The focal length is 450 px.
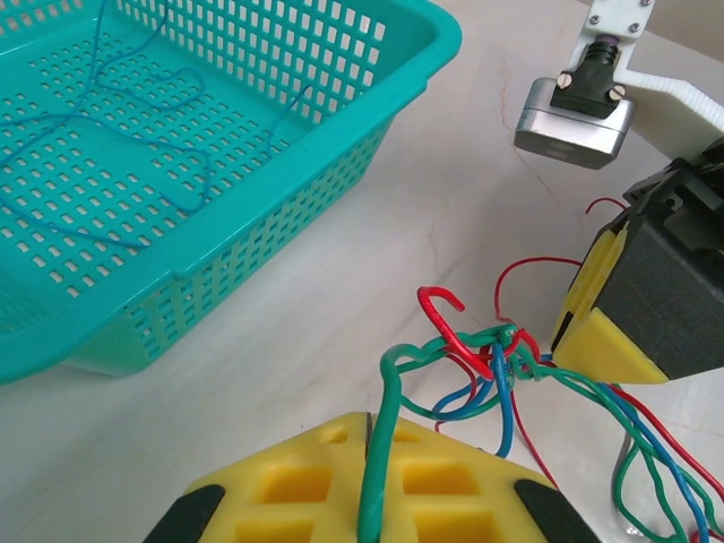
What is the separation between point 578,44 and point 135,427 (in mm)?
244

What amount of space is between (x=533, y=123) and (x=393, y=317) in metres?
0.12

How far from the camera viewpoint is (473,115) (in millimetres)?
358

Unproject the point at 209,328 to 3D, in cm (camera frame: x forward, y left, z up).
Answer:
(23.0, 7.9, -3.0)

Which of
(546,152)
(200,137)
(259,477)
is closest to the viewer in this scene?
(259,477)

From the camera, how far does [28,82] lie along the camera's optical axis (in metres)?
0.32

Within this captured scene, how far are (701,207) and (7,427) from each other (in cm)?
29.1

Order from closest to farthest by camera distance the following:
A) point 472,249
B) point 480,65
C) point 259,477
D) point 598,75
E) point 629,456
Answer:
1. point 259,477
2. point 598,75
3. point 629,456
4. point 472,249
5. point 480,65

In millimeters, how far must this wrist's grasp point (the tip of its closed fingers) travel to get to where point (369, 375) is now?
133

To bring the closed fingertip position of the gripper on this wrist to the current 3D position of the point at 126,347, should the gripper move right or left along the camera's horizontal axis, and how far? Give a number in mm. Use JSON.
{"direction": "left", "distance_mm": 93}

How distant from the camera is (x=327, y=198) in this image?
25.8cm

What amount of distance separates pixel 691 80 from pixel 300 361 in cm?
46.8

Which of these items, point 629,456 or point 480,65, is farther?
point 480,65

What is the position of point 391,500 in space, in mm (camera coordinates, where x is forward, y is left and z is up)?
(60, -4, -31)

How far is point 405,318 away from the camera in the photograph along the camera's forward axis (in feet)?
0.81

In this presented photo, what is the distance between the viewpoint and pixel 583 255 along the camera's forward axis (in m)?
0.29

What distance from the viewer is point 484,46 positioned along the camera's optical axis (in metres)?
0.42

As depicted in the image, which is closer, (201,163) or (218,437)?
(218,437)

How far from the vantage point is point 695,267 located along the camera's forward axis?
14.9 cm

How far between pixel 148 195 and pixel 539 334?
0.805 feet

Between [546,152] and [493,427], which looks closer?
[546,152]

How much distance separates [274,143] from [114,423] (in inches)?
7.81

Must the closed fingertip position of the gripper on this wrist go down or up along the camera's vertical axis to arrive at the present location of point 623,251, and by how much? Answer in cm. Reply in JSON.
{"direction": "up", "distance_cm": 4.2}

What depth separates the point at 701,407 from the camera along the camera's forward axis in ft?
0.77

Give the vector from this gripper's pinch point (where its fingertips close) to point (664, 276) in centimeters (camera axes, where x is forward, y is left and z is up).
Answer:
(5.8, -10.2, 3.3)

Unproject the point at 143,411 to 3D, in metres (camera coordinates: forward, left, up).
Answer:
(0.203, 0.101, -0.064)

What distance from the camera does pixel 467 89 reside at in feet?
1.24
